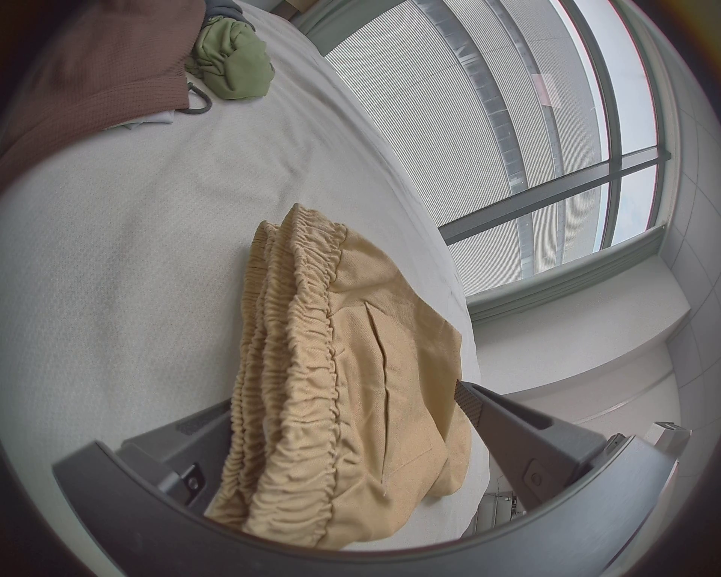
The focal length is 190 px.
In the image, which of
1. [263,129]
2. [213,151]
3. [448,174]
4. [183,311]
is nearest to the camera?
[183,311]

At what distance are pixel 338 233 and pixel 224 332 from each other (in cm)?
8.0

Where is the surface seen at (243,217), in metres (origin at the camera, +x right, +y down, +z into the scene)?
(-0.077, -0.047, 0.111)

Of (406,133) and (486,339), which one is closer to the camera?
(406,133)

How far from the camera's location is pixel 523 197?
40.57 inches

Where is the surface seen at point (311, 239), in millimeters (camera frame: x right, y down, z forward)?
(-25, -25, 95)

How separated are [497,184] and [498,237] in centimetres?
39.4

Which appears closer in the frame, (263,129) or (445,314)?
(263,129)

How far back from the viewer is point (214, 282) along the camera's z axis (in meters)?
0.087

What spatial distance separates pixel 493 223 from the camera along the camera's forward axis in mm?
1154

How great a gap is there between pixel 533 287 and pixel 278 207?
81.17 inches

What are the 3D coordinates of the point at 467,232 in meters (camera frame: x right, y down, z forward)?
(0.764, -0.402, 1.251)

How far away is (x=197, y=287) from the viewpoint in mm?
79

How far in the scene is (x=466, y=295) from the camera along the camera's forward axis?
5.705 feet

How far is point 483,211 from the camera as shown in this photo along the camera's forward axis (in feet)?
3.962

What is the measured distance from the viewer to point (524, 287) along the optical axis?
1432mm

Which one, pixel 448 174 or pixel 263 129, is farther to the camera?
pixel 448 174

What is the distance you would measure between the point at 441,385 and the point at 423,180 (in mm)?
1253

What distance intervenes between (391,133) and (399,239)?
972 millimetres

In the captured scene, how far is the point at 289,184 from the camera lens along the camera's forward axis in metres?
0.156

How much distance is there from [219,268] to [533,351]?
2227 mm

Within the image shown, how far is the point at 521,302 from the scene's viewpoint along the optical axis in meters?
1.535

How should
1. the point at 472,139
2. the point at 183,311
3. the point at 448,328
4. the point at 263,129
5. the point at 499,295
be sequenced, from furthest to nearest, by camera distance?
1. the point at 499,295
2. the point at 472,139
3. the point at 448,328
4. the point at 263,129
5. the point at 183,311
